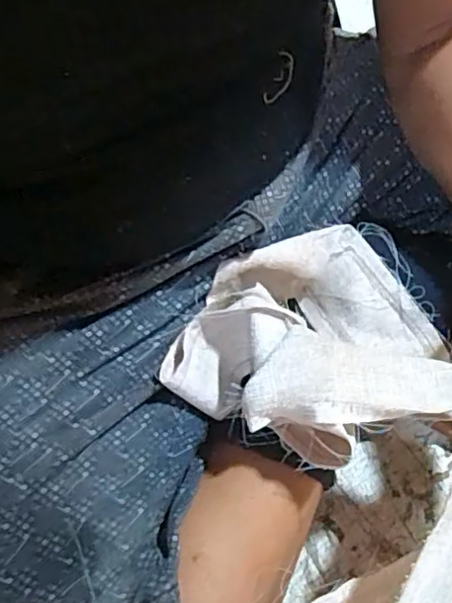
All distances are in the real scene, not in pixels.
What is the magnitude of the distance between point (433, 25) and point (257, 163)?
5.48 inches

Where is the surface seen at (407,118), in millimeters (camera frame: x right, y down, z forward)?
(130, -128, 426)

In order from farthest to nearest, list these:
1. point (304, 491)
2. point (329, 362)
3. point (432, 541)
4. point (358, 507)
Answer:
point (358, 507)
point (304, 491)
point (329, 362)
point (432, 541)

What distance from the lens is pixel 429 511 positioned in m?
0.49

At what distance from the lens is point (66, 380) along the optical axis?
406 mm

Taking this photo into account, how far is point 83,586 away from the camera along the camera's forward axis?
33.9 centimetres

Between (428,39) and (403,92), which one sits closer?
(428,39)

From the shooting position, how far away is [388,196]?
46.1cm

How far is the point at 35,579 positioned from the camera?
34.6 cm

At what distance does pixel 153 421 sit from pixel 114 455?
3.5cm

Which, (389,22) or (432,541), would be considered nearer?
(432,541)

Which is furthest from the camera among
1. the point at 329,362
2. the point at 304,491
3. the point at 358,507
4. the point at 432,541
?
the point at 358,507

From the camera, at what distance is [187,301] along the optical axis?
0.43 metres

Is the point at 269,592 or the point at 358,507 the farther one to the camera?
the point at 358,507

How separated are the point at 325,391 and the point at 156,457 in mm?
123

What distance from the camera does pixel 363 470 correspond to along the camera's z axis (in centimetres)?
50.4

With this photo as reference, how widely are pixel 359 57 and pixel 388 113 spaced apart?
0.05 m

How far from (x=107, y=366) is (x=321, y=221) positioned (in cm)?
18.6

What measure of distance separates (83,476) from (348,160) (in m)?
0.29

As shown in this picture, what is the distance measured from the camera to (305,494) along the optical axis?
16.00 inches

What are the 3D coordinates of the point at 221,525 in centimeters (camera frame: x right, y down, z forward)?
(-0.2, 14.3, 38.0)

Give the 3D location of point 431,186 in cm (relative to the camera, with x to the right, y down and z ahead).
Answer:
(16.0, -8.8, 45.8)

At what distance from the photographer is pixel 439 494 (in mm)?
498
